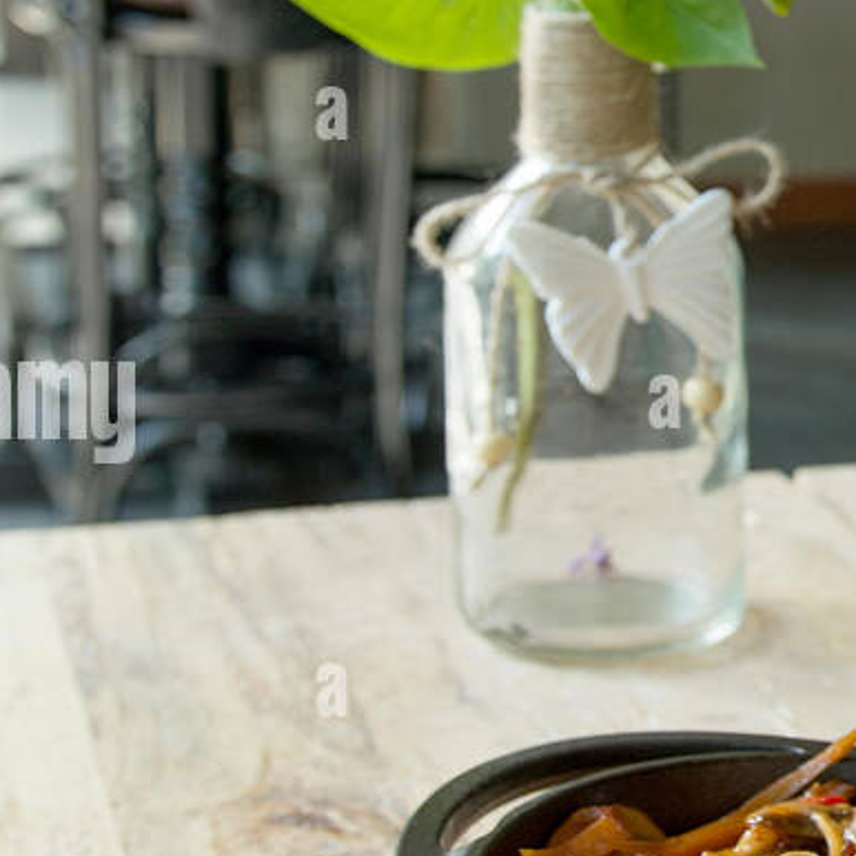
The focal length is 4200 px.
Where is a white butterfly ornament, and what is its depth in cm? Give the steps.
Pixel: (637, 289)
Endpoints: (539, 298), (739, 276)
Size in pixels = √((739 − 539)² + (298 − 276)²) = 201 px
Real size ≈ 5.0 cm
Depth = focal length × real size ÷ size in pixels = 4200 × 5.0 ÷ 201 = 104.5 cm
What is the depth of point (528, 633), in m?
1.090
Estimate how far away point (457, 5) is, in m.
1.020
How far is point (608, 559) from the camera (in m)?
1.096
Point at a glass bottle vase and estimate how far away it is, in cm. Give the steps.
Pixel: (590, 375)
Endpoints: (579, 18), (604, 653)
Size in pixels = √((604 − 579)² + (653 − 18)²) = 635 px
Real size ≈ 16.1 cm
Depth = focal length × real size ÷ size in pixels = 4200 × 16.1 ÷ 635 = 106.5 cm
